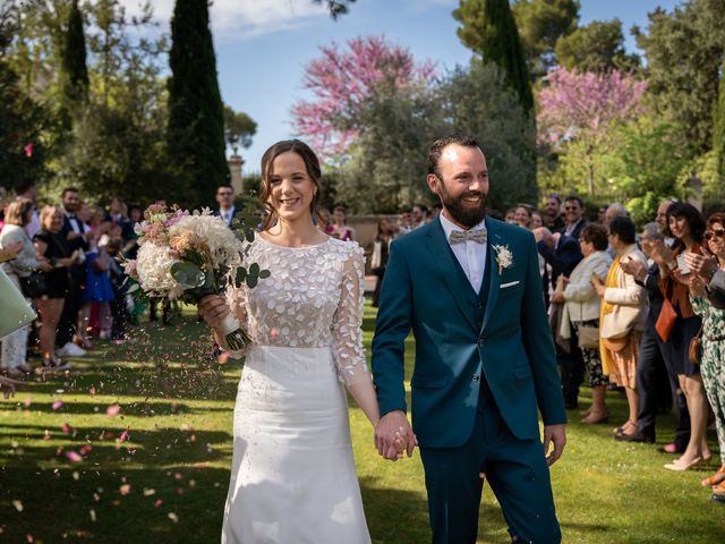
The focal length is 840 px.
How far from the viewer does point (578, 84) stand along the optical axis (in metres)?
45.4

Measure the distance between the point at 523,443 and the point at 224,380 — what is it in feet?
22.8

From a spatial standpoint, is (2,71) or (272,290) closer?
(272,290)

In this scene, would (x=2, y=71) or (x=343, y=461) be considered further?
(x=2, y=71)

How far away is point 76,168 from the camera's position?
78.7 ft

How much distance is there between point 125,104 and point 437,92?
12.2 metres

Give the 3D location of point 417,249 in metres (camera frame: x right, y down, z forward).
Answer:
(0.24, -0.09, 3.59)

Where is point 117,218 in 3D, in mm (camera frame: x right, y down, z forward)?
(-4347, -954, 14812)

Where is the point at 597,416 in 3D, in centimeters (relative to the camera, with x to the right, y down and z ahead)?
(230, 142, 819)

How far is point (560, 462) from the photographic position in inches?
268

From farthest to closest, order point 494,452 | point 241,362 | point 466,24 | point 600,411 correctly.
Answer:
point 466,24, point 241,362, point 600,411, point 494,452

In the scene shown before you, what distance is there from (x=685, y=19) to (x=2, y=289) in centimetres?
4147

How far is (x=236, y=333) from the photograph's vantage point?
3.59m

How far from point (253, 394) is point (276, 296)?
44 cm

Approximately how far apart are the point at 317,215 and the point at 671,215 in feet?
11.1

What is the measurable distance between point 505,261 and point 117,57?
97.6 feet

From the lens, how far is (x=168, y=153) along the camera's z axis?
79.2 ft

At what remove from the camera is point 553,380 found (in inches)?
143

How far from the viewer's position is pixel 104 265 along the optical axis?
39.3ft

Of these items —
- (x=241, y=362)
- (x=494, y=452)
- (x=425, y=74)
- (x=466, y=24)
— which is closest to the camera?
(x=494, y=452)

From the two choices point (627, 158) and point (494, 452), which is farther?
point (627, 158)

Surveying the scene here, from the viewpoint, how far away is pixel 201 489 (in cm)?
608

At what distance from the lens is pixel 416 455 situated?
23.3ft
